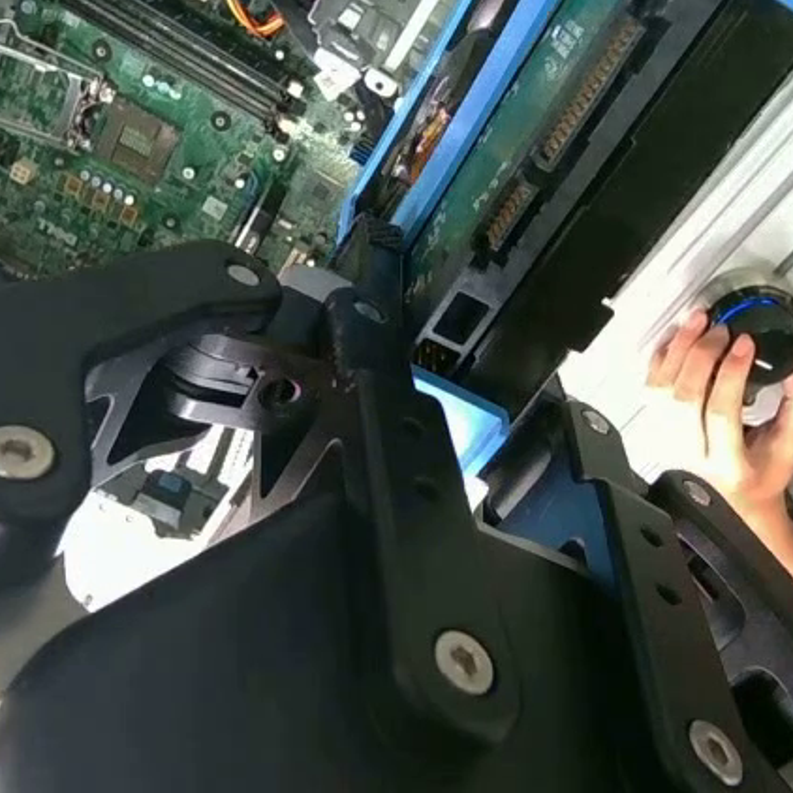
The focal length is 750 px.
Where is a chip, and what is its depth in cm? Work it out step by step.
Location: (136, 143)
Endpoints: (105, 126), (168, 158)
Span in pixels = √((168 - 105)² + (158 - 126)²) = 71 px
True span ≈ 4.1 cm
Distance from the camera = focal length · true span / span in pixels = 750 · 4.1 / 71 = 43.3 cm
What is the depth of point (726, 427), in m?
0.460
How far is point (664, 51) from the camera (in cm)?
10.4
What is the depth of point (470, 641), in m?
0.066
